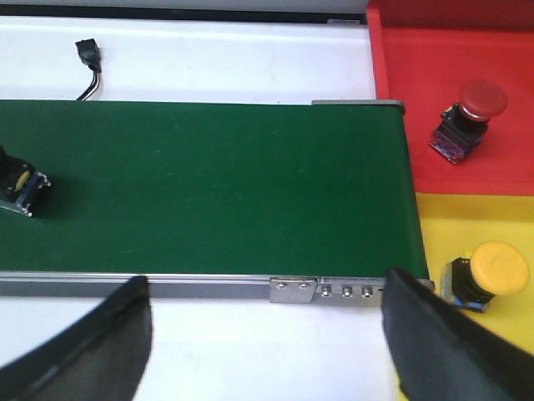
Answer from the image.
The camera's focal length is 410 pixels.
Does a 2 centimetres opening suffice to grasp the red button seen at (482,98) across its width? Return a boolean.
False
